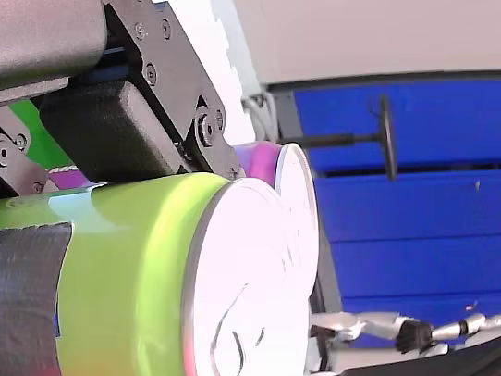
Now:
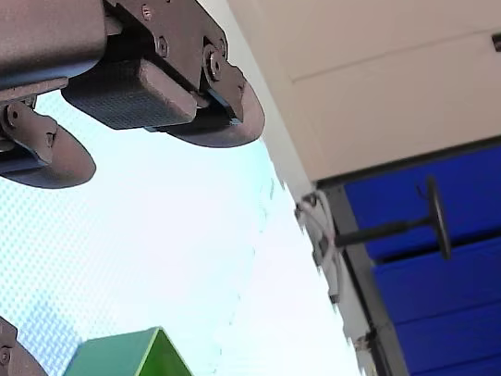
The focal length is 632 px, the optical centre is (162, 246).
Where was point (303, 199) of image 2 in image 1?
[250, 98]
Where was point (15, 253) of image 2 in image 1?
out of view
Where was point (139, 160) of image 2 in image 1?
out of view
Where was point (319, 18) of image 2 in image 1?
out of view
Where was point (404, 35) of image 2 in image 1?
out of view
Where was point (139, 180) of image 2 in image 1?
out of view
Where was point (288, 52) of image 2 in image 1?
out of view
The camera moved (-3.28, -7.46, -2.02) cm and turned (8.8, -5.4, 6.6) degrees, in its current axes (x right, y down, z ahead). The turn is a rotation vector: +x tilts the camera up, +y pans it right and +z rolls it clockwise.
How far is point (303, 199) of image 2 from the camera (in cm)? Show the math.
Same point in image 1: (250, 98)
Lens distortion: too large to triangulate
Depth by eye ≈ 242.2 cm
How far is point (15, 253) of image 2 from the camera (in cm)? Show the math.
Same point in image 1: out of view, so can't triangulate
Depth by eye ≈ 27.5 cm
